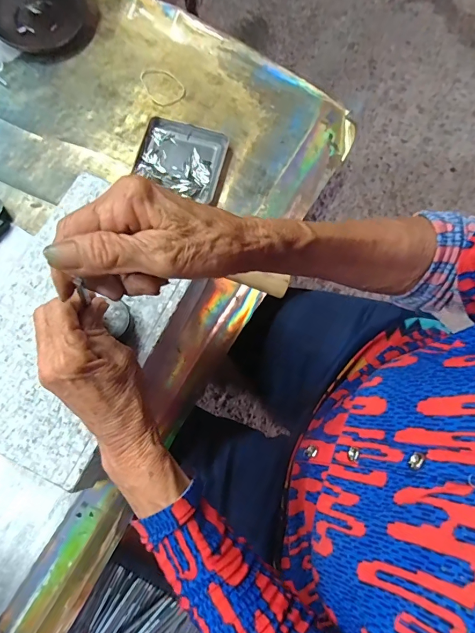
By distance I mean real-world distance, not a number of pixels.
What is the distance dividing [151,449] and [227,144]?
0.373 meters

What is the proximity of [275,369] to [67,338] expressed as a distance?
30.4 centimetres

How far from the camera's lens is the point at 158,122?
18.96 inches

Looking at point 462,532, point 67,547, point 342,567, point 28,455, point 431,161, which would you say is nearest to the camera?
point 462,532

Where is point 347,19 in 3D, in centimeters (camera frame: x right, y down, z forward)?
(34.8, -95.0, 137.2)

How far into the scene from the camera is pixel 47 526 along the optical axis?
13.21 inches

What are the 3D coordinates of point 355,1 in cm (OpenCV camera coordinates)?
(37.9, -102.1, 139.9)

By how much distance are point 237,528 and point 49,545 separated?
17.3cm

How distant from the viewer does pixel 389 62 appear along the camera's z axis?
129.7 cm

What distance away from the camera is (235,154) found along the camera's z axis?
1.587ft

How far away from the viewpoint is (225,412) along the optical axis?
2.989ft

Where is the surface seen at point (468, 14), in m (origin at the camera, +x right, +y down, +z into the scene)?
(0.730, -0.956, 1.386)

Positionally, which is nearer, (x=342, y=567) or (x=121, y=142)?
(x=342, y=567)

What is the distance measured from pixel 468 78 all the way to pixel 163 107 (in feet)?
3.898

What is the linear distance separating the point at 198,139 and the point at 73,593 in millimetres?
501

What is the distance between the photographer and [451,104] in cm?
124.6

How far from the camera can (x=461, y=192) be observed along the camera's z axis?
1.144m

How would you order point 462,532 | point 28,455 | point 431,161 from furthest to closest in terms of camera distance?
point 431,161
point 28,455
point 462,532

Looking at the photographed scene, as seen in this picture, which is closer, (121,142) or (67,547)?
(67,547)

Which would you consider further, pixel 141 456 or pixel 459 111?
pixel 459 111

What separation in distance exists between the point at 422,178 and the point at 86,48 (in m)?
0.943

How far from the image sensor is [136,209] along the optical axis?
20.7cm

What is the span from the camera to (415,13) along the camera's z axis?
1385 mm
